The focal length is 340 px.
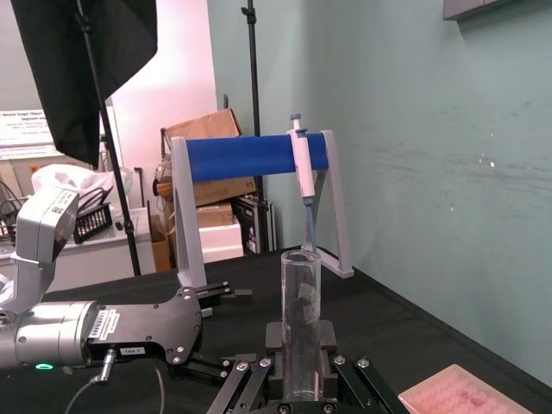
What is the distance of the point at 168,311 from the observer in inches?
12.74

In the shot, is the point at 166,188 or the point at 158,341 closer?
the point at 158,341

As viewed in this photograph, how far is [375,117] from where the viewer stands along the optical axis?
3.207 ft

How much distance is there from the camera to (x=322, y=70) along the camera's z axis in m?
1.191

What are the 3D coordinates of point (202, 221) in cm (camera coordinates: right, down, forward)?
(-39.3, 4.5, 173.0)

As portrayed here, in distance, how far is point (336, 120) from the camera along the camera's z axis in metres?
1.153

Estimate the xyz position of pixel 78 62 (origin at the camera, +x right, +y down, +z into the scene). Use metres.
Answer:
(-0.580, -0.434, 0.973)

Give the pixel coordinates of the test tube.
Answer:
(301, 303)

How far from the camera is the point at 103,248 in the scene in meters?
1.120

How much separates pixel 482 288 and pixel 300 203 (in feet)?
2.877

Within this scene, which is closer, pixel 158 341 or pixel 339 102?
pixel 158 341

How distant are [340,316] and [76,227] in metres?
0.971

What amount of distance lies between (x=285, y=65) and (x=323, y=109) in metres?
0.360

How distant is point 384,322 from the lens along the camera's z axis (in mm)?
502

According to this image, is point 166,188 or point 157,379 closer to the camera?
point 157,379

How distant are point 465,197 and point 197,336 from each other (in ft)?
2.213

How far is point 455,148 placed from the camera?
0.752 meters

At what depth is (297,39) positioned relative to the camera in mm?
1312
